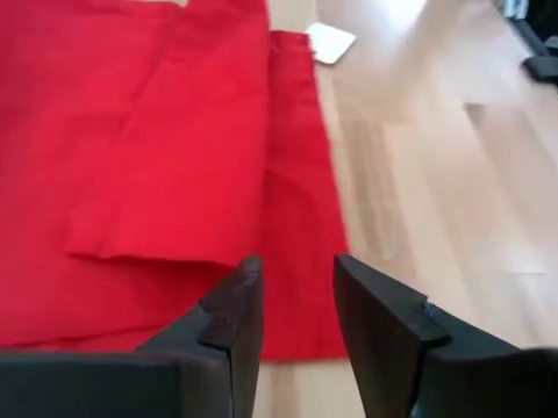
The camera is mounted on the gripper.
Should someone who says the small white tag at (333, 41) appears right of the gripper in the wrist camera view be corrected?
No.
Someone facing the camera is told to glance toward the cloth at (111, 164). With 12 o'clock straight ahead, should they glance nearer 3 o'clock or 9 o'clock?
3 o'clock.
